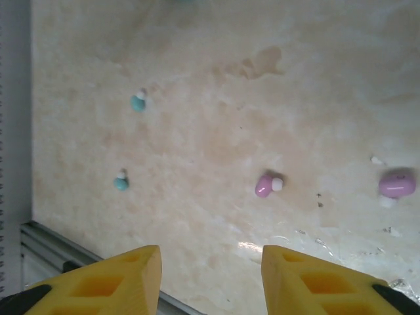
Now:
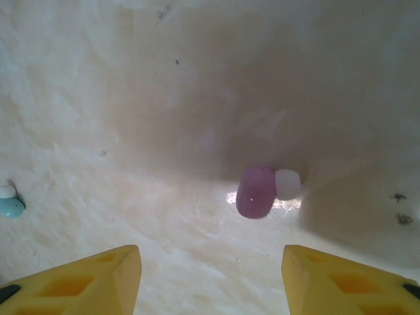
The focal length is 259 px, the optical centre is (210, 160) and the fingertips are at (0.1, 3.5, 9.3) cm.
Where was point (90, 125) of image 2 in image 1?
[189, 147]
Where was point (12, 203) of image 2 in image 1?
[123, 182]
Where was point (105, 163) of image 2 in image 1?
[191, 166]
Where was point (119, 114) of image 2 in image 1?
[207, 144]
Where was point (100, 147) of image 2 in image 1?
[191, 158]
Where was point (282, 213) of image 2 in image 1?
[274, 197]
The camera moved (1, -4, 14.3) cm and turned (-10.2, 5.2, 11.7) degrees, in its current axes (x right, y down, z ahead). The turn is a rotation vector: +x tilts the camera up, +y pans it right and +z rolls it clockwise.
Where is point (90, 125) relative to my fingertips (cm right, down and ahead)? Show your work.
Same point in image 1: (189, 147)
Lens distortion: small
Corrected for the turn = (189, 147) rotated by (10.2, -5.2, -11.7) degrees = (157, 107)
Parallax in x = 157 - 90 = 67 px
Pixels from centre = 157 - 210 = -53 px
Depth = (focal length * move right - pixels from centre * move ahead) / parallax = (259 * 1 - (-53) * 14.3) / 67 = (259 - (-757.9)) / 67 = 1016.9 / 67 = 15.2 cm
Right of the camera = (x - centre x) * depth / focal length = (90 - 210) * 15.2 / 259 = -7.0 cm
Down from the camera = (y - centre y) * depth / focal length = (125 - 160) * 15.2 / 259 = -2.1 cm
Offset = (right, down, depth) - fingertips = (-7.0, -2.1, 15.2) - (0.1, 3.5, 9.3) = (-7.1, -5.6, 5.9) cm
Between the fingers? no
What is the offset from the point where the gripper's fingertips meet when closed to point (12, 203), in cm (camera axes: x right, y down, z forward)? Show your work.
Same point in image 1: (123, 182)
Lens distortion: small
Corrected for the turn = (123, 182) rotated by (10.2, -5.2, -11.7) degrees = (98, 156)
Parallax in x = 98 - 12 = 86 px
Pixels from centre = 98 - 210 = -112 px
Depth = (focal length * move right - pixels from centre * move ahead) / parallax = (259 * 1 - (-112) * 14.3) / 86 = (259 - (-1601.6)) / 86 = 1860.6 / 86 = 21.6 cm
Right of the camera: about -16.7 cm
Down from the camera: about 3.7 cm
Offset = (right, down, depth) - fingertips = (-16.7, 3.7, 21.6) - (0.1, 3.5, 9.3) = (-16.8, 0.2, 12.3) cm
Between the fingers? no
